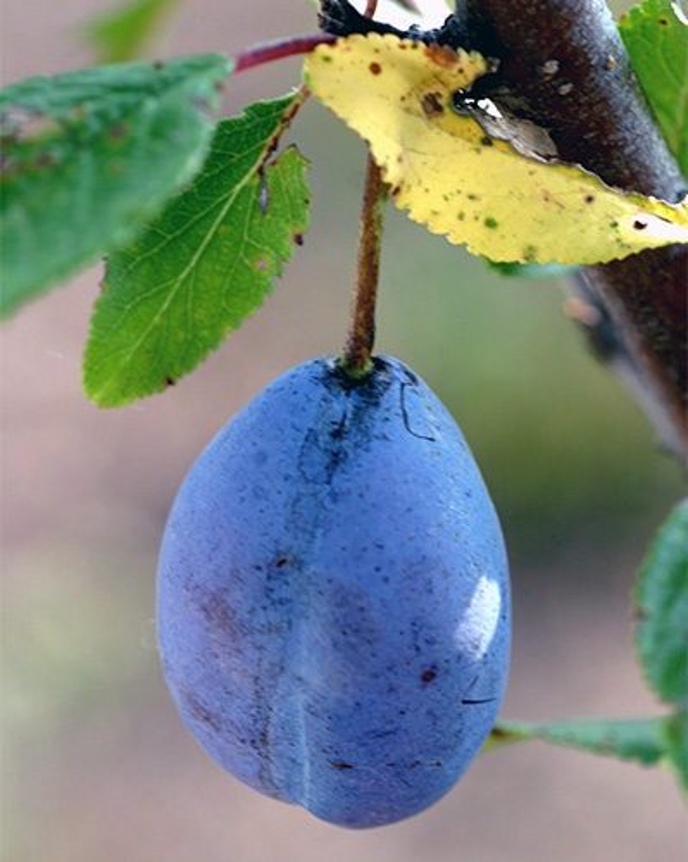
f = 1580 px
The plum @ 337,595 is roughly 3.2cm across.
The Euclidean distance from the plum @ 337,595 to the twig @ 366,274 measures 3.0cm.
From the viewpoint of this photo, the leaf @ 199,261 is 16.4cm away.
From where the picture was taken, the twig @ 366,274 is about 14.7cm away.
